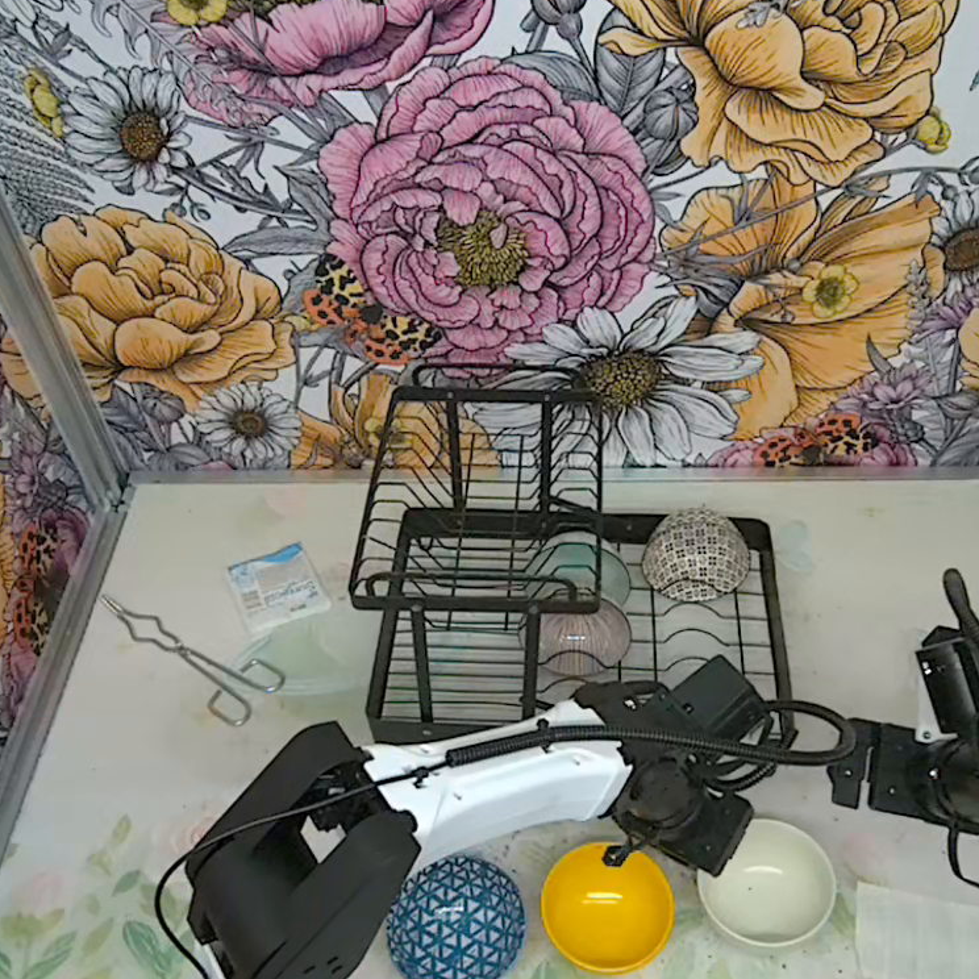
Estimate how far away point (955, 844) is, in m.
0.710
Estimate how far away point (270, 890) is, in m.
0.505
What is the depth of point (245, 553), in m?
1.160
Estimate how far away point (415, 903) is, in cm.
86.3
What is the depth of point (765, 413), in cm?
121.5
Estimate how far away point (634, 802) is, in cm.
65.8
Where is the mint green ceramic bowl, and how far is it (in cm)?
(582, 566), 81.8 cm
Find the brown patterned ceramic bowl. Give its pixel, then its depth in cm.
(692, 554), 112.0 cm
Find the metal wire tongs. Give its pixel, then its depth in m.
(230, 686), 1.048 m
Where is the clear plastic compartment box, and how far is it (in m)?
(927, 945), 0.872 m
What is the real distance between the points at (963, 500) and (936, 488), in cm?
3.6
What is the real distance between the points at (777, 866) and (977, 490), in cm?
60.7
